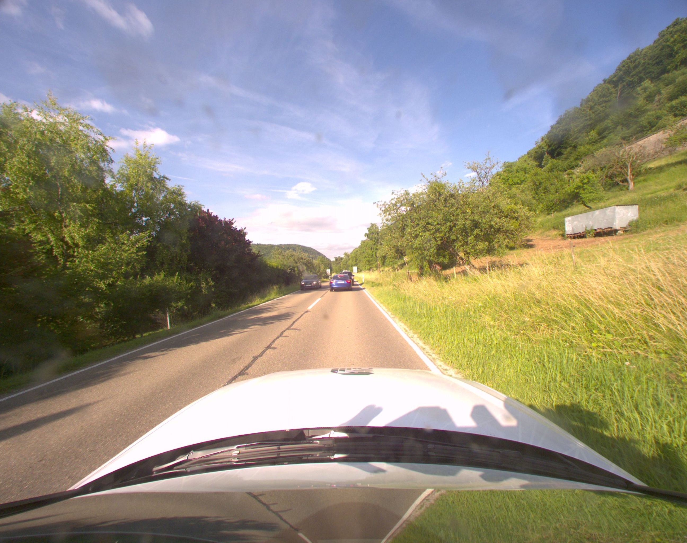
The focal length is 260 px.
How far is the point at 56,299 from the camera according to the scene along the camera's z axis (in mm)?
7116

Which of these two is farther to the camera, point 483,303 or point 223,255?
point 223,255

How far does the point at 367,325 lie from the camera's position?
7144 mm

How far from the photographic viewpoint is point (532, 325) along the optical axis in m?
5.20

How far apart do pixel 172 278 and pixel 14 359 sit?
7856 millimetres

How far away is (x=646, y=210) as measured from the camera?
24.1 meters

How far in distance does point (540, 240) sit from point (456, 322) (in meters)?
30.8

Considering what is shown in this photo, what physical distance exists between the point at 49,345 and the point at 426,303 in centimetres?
1102

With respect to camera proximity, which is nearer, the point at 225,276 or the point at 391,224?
the point at 391,224

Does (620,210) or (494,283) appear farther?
(620,210)

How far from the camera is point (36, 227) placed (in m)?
10.8

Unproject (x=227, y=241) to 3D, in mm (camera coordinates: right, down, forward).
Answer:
(-8624, -1988, 18288)

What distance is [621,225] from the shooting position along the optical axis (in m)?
21.9

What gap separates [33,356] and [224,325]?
4.38 metres

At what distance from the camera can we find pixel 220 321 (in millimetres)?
8790

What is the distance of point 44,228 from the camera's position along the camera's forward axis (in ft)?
39.7

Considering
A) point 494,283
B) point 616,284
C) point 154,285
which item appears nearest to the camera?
point 616,284

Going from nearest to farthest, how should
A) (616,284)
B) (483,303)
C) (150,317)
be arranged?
(616,284), (483,303), (150,317)

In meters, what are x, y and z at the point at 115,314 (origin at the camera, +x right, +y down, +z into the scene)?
(-8.47, 1.59, 9.35)

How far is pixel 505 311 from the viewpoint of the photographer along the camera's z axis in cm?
590

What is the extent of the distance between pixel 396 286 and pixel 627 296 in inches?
512

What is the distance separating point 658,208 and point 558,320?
97.5ft

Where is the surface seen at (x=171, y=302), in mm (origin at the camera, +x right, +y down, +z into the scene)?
(-8147, 1477, 11821)
